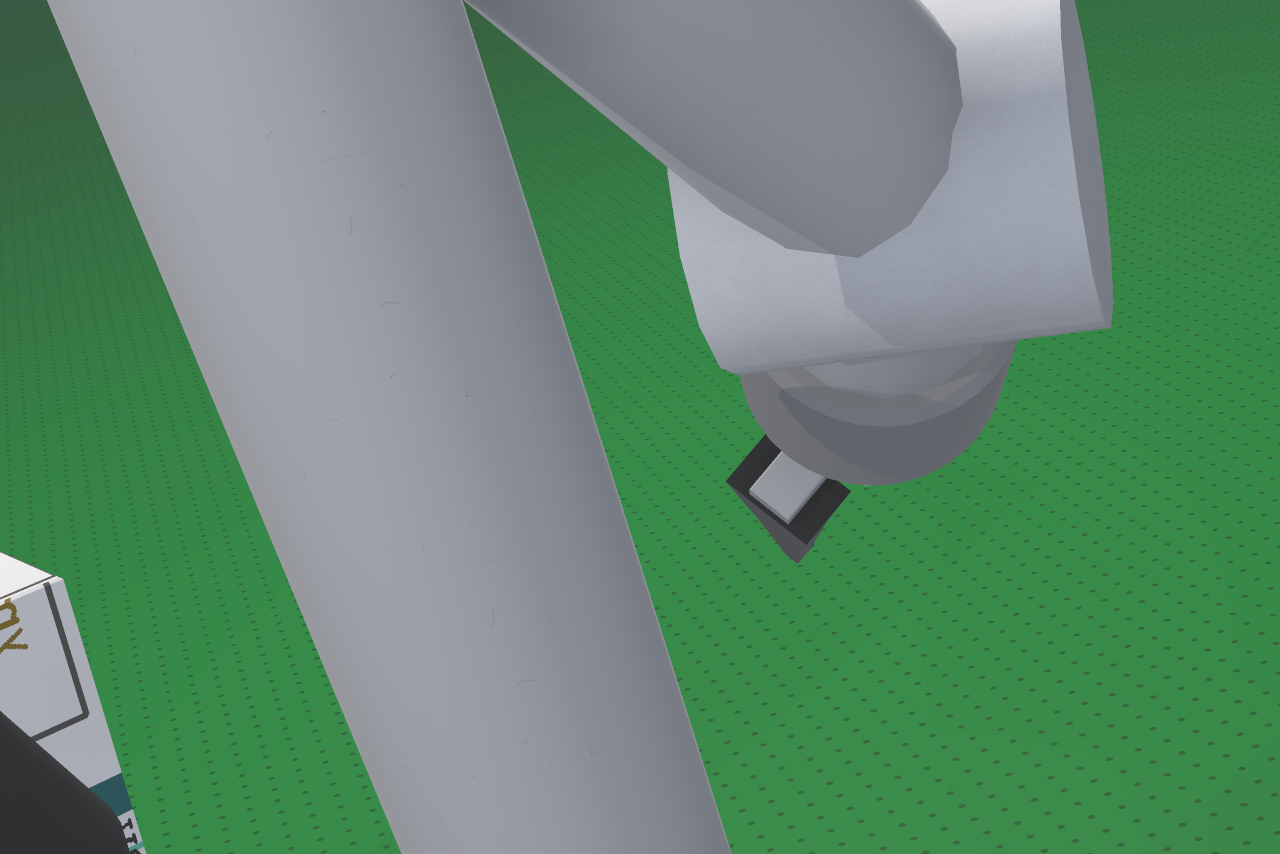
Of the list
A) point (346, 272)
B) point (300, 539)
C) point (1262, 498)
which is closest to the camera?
point (346, 272)

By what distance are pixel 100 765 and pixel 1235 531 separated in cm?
55.2

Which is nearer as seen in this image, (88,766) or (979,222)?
(979,222)

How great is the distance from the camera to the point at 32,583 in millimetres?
683

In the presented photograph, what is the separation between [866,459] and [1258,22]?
1.517 m

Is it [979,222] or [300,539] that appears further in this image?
[979,222]

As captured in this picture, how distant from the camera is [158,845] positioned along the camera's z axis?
98.4 cm

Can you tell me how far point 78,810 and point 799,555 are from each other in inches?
13.56

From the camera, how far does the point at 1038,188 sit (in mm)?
495

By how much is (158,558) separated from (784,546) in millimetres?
634

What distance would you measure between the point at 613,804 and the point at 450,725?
35mm

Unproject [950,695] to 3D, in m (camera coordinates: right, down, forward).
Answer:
(0.123, 0.106, 0.965)

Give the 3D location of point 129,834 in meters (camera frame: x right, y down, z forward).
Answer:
(-0.148, 0.118, 0.707)

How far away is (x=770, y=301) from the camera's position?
1.702ft

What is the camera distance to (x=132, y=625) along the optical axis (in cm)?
122.8

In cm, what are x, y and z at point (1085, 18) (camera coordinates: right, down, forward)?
(40.3, -36.9, 220.2)

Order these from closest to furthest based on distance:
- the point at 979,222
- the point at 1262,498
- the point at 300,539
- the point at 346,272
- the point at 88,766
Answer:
1. the point at 346,272
2. the point at 300,539
3. the point at 979,222
4. the point at 88,766
5. the point at 1262,498

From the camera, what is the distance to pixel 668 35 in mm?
432

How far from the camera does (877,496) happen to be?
1.186m

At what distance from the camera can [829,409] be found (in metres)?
0.601

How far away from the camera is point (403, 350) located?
377mm

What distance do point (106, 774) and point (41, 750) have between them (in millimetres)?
256

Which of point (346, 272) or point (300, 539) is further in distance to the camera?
point (300, 539)
